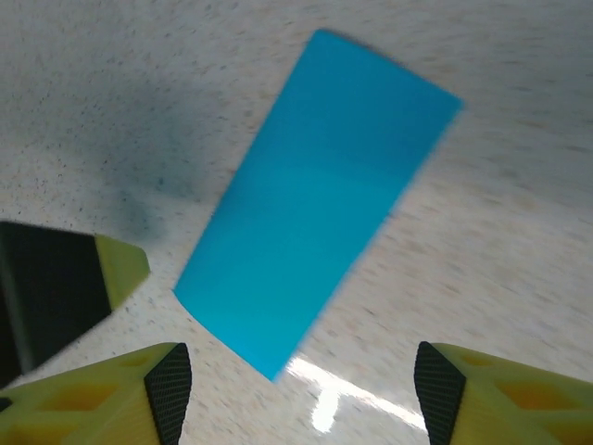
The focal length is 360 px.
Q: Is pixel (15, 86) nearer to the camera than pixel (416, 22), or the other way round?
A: pixel (416, 22)
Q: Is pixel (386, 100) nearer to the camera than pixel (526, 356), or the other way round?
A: pixel (526, 356)
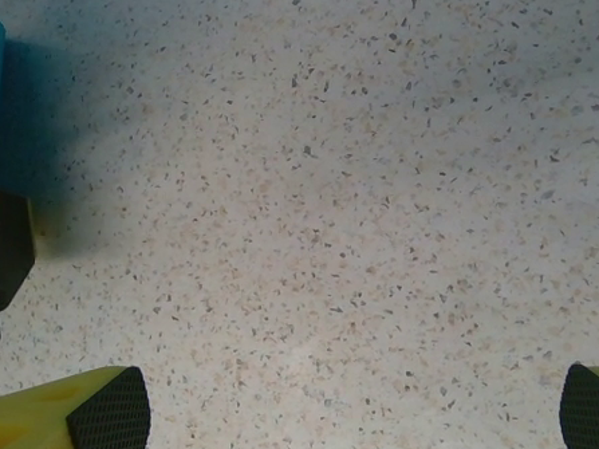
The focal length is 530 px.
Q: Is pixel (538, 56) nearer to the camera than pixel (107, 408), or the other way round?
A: pixel (107, 408)
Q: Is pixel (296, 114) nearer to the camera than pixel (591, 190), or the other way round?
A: pixel (591, 190)
